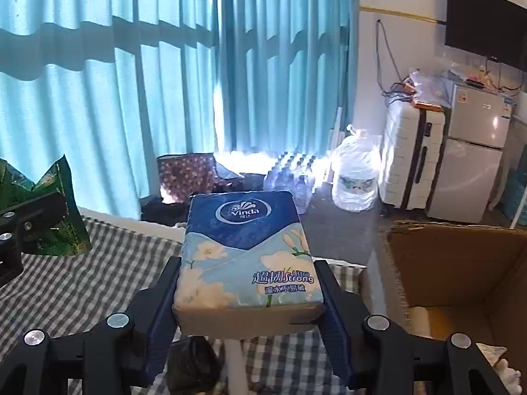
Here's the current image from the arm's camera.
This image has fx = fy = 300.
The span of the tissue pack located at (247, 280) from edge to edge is 2in.
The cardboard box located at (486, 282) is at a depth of 11in.
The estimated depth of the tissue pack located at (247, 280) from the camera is 4in.
